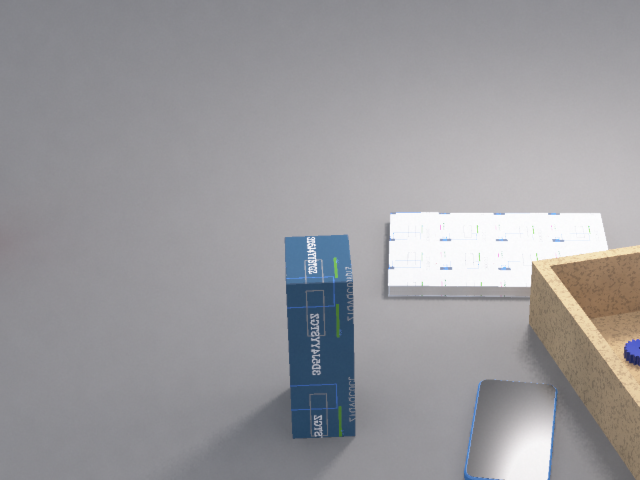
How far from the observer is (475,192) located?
6.046ft

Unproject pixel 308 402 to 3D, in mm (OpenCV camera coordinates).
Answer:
(-11, 150, 1400)

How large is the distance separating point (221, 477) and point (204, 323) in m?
0.262

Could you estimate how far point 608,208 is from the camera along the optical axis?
1799 mm

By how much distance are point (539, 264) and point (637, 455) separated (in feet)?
0.869

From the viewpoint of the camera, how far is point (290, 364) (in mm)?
1378

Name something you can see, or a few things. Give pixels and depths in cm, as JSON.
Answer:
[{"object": "phone", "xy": [511, 431], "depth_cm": 140.8}, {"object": "box", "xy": [320, 336], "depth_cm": 136.5}]

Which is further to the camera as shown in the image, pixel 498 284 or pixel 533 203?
pixel 533 203

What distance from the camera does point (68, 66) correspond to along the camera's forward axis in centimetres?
222.1

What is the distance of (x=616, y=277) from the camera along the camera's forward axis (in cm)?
156.6

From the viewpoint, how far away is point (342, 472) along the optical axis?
4.509ft

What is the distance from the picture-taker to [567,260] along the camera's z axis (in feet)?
5.074

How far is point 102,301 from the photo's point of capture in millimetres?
1644

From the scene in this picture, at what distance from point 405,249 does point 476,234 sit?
0.088m

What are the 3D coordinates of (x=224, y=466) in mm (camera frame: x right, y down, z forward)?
(-87, 207, 1386)

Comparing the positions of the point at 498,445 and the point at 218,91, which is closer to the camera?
the point at 498,445

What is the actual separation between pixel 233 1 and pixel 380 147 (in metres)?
0.590

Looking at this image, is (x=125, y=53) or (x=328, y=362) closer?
(x=328, y=362)
